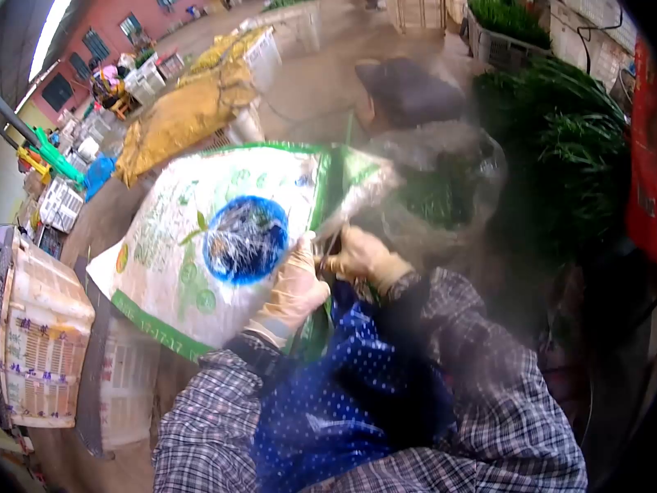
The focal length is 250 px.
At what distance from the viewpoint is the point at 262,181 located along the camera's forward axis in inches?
20.01

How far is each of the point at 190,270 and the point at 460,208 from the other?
77.2 centimetres

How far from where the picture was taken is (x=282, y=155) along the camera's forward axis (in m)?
0.539

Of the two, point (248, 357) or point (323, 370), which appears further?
point (323, 370)

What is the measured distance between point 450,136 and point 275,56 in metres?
1.349

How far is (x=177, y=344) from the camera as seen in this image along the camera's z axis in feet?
1.420

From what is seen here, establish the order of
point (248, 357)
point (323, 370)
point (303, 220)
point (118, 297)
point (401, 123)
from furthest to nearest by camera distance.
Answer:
1. point (401, 123)
2. point (118, 297)
3. point (303, 220)
4. point (323, 370)
5. point (248, 357)

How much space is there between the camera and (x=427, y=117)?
76.2 centimetres

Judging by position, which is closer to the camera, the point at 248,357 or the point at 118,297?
the point at 248,357

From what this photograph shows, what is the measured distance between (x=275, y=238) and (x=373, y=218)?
409mm

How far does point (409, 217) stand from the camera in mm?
742

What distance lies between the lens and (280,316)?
12.30 inches

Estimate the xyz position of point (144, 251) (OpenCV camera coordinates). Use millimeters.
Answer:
(-473, 19, 525)

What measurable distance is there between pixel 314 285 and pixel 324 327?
129 mm

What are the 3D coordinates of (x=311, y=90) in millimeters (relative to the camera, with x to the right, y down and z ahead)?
(-84, -886, 1242)

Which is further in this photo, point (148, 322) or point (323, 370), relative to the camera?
point (148, 322)

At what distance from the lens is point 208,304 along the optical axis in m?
0.432

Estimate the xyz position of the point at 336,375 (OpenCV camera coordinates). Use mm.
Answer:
(14, 187, 330)

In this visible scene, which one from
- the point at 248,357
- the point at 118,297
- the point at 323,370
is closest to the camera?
the point at 248,357

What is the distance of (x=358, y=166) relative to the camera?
0.435 metres

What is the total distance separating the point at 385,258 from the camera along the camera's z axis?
14.58 inches

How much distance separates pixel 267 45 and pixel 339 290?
1.604 m

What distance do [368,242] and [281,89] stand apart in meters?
1.334
